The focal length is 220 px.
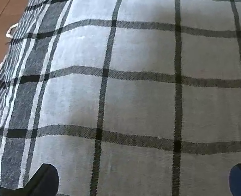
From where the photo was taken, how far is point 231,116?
150 mm

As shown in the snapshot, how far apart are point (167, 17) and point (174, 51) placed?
41mm

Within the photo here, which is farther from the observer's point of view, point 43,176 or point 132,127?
point 132,127

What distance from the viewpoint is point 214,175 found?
0.136 m

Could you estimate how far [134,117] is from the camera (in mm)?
163

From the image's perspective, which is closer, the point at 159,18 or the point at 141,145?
the point at 141,145

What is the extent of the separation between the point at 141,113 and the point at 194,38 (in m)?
0.085

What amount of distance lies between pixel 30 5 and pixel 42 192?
24.0 centimetres

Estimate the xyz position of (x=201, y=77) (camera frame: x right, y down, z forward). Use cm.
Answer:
(6.5, -1.7, 16.7)

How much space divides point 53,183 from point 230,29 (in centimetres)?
19.5

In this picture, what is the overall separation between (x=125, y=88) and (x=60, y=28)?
0.101 metres

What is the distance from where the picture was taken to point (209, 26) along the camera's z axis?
18.6 centimetres

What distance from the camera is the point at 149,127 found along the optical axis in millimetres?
158

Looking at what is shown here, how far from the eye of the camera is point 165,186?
0.457 ft

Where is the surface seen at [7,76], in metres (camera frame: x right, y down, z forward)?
(-0.120, -0.023, 0.207)

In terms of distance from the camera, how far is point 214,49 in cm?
17.5

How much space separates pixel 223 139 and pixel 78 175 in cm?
11.1

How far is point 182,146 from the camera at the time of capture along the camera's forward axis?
148 millimetres

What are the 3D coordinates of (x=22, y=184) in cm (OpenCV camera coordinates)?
(-8.4, 7.0, 15.7)

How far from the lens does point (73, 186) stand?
0.492ft

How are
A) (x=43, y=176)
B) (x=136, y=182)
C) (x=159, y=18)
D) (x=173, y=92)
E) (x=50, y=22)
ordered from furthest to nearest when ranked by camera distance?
(x=50, y=22) > (x=159, y=18) > (x=173, y=92) > (x=136, y=182) > (x=43, y=176)

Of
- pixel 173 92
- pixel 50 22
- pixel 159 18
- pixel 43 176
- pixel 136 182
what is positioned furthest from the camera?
pixel 50 22

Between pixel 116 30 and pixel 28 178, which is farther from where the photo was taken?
pixel 116 30
